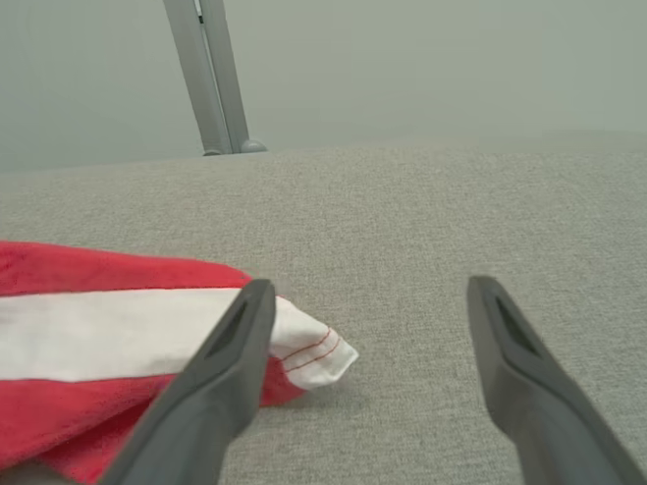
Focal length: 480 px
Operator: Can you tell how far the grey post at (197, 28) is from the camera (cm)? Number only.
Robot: 65.2
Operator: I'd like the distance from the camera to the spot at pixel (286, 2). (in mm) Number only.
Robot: 641
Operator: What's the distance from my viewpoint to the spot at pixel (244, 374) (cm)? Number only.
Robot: 8.7
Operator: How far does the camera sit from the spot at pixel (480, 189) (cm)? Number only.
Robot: 33.0
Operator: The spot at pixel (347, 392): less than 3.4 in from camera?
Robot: No
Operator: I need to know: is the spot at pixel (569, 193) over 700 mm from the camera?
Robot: No
